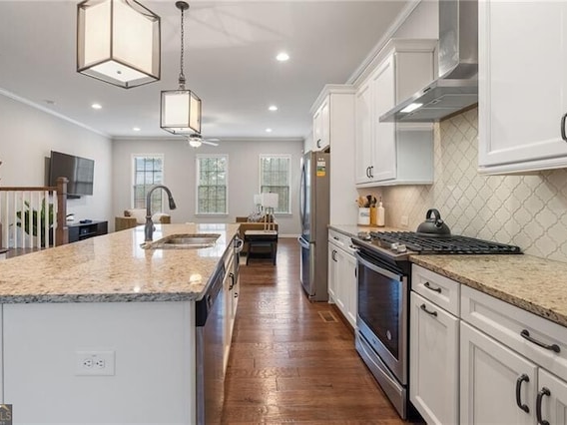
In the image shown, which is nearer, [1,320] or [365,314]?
[1,320]

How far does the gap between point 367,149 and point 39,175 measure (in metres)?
6.52

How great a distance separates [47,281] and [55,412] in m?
0.42

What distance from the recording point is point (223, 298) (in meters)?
1.77

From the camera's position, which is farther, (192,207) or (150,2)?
(192,207)

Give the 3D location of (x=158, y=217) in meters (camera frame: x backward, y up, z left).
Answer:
(-8.17, -0.13, 3.09)

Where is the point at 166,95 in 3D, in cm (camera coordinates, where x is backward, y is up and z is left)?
(-269, 95, 95)

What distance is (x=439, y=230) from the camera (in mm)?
2338

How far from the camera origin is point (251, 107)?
6.74m

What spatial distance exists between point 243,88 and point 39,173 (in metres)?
4.50

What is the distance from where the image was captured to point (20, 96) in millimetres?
5807

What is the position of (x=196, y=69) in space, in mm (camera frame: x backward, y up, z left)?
(-4694, 2013, 1231)

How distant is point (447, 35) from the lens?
2.18m

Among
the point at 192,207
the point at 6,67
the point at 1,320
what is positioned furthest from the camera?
the point at 192,207

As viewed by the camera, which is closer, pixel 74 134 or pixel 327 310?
pixel 327 310

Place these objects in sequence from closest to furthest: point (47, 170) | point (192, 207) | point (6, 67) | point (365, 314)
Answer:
point (365, 314)
point (6, 67)
point (47, 170)
point (192, 207)

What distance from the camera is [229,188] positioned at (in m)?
10.2

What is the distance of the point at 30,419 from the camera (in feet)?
3.45

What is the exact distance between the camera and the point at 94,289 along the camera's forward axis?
1056mm

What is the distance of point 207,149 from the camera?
10083 mm

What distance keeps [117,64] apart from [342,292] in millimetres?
2671

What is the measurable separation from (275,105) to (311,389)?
5.48 meters

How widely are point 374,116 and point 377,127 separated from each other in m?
0.13
